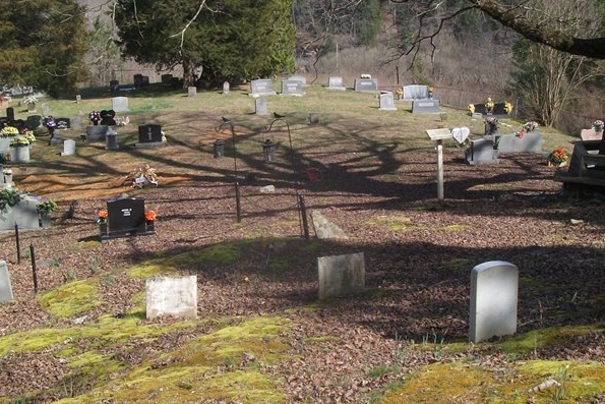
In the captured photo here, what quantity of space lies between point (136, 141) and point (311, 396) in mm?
22158

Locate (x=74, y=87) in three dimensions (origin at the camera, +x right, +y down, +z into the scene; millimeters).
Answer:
(-10866, -5471, 36244)

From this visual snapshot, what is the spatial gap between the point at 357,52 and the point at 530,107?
103 feet

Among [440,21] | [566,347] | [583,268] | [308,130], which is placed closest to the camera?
[566,347]

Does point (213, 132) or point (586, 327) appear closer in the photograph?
point (586, 327)

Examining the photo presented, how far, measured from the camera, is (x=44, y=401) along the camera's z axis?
6.52 meters

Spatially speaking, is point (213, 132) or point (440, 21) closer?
point (440, 21)

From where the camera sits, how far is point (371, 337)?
24.3ft

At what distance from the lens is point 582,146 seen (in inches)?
576

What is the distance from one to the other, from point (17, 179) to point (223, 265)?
13.7 metres

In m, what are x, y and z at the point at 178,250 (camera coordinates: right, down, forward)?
(-2.10, 0.82, 13.11)

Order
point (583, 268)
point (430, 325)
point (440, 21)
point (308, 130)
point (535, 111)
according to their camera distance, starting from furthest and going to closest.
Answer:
point (535, 111) → point (308, 130) → point (440, 21) → point (583, 268) → point (430, 325)

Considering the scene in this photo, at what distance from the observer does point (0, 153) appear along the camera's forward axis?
26.5 m

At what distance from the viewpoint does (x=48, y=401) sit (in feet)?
21.3

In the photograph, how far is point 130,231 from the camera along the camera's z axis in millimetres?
14738

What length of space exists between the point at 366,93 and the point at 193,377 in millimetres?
34584

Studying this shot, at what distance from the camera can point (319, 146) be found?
24334mm

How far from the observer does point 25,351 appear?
8.30 meters

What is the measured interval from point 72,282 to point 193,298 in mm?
3450

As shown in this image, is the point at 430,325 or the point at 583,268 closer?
the point at 430,325

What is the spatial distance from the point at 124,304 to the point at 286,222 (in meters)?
5.00

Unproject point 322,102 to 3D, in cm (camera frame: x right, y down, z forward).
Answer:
(90, -446, 3461)

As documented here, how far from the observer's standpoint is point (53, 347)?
839 centimetres
